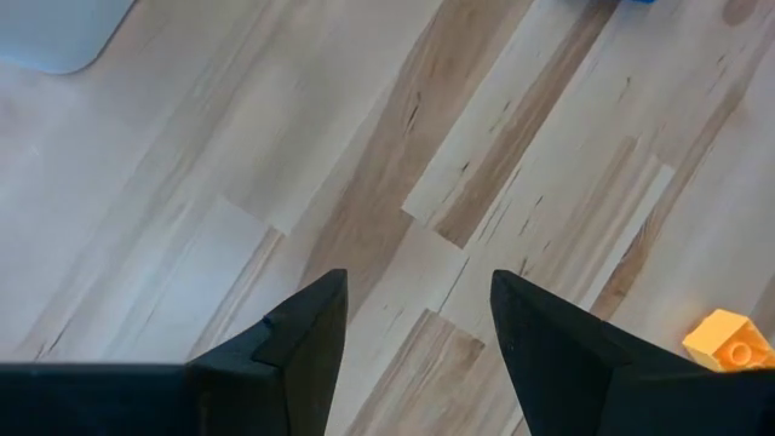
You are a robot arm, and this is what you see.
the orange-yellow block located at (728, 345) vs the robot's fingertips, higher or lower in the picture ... lower
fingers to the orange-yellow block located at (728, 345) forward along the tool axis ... 0.09 m
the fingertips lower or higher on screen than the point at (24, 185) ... lower
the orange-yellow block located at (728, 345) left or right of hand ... right
